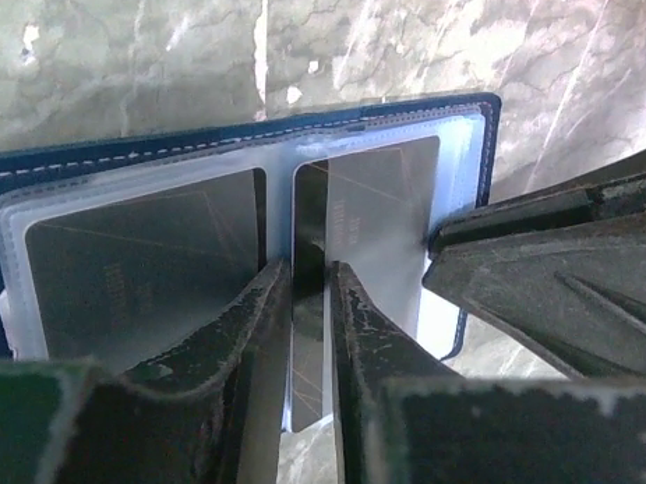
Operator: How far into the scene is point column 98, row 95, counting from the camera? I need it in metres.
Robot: roughly 0.109 metres
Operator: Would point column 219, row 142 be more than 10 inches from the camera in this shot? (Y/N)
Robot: N
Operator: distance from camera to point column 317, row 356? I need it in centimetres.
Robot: roughly 8.5 centimetres
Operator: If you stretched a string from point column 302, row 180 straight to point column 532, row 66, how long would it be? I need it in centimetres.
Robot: roughly 10.1 centimetres
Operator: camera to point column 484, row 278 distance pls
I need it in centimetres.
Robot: roughly 15.2 centimetres
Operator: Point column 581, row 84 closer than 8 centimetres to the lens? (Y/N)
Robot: N
